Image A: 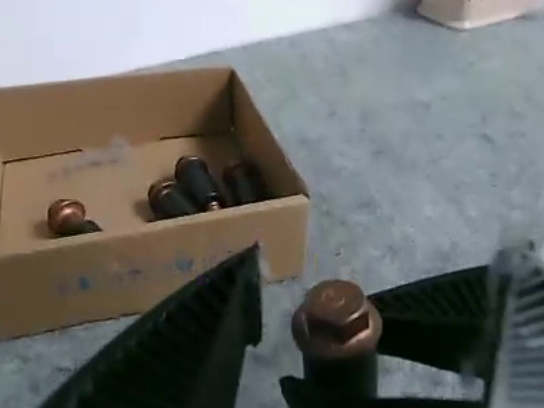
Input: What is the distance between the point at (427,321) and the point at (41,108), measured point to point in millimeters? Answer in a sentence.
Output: The point at (427,321) and the point at (41,108) sit about 307 millimetres from each other.
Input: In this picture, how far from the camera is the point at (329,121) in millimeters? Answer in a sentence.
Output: The camera sees the point at (329,121) at a depth of 429 millimetres.
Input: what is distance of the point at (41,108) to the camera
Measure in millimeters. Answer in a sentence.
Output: The point at (41,108) has a depth from the camera of 377 millimetres.
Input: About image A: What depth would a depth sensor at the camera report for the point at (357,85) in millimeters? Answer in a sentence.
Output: The point at (357,85) has a depth from the camera of 476 millimetres.
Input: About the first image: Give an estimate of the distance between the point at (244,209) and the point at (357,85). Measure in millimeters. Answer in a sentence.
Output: In the real scene, the point at (244,209) and the point at (357,85) are separated by 228 millimetres, point to point.
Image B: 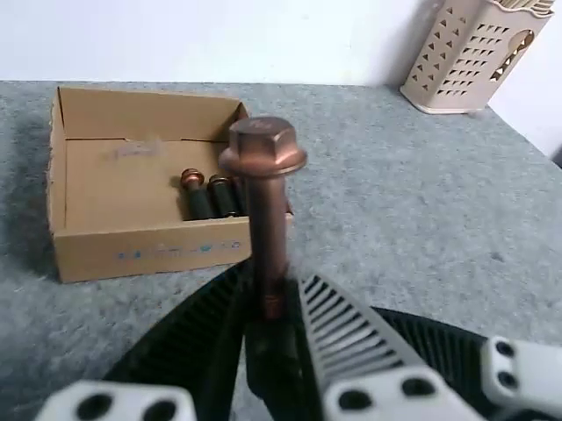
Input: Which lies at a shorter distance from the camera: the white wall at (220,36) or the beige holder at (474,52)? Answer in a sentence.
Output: Between the white wall at (220,36) and the beige holder at (474,52), the one closer to the camera is the white wall.
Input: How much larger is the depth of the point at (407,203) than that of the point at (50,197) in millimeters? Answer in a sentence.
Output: The front-to-back separation from the point at (50,197) back to the point at (407,203) is 167 millimetres.
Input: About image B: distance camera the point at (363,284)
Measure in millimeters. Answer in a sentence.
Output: The camera is separated from the point at (363,284) by 304 millimetres.
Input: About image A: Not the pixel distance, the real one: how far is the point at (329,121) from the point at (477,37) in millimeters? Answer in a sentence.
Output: The distance from the point at (329,121) to the point at (477,37) is 223 millimetres.
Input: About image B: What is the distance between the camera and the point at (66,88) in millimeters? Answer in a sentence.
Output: In camera coordinates, the point at (66,88) has a depth of 300 millimetres.
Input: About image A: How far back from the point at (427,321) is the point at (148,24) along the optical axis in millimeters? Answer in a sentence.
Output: From the viewpoint, the point at (148,24) is farther than the point at (427,321) by approximately 366 millimetres.
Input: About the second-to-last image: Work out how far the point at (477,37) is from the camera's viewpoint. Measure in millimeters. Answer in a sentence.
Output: The depth of the point at (477,37) is 559 millimetres.
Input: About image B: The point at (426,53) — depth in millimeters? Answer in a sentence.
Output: The camera is separated from the point at (426,53) by 561 millimetres.
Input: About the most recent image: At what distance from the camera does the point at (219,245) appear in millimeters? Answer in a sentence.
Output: The z-distance from the camera to the point at (219,245) is 267 millimetres.
